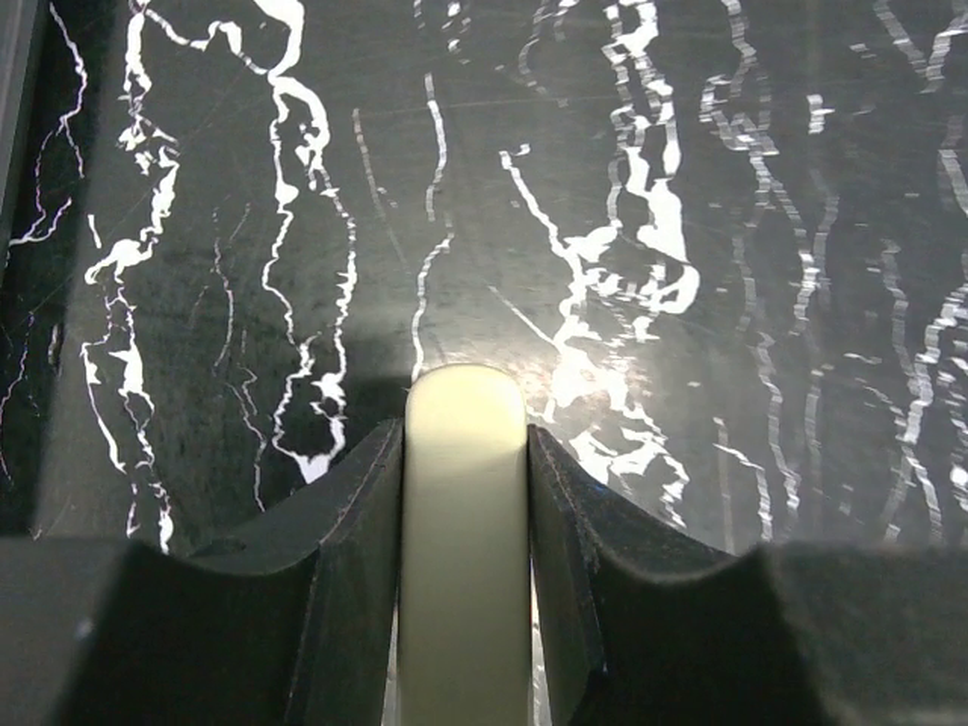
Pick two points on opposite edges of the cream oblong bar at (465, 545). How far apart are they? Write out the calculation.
Real size ≈ 2.6 cm
Endpoints: (403, 545), (527, 545)
Size in pixels = 527 - 403 = 124 px
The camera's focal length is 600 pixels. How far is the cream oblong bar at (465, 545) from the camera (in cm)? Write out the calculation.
Distance from the camera = focal length × real size / size in pixels = 600 × 2.6 / 124 = 12.6 cm
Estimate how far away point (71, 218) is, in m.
0.195
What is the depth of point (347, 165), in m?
0.210
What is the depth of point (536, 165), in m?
0.222
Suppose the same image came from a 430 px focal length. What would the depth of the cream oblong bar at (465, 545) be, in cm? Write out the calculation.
Distance from the camera = focal length × real size / size in pixels = 430 × 2.6 / 124 = 9.0 cm
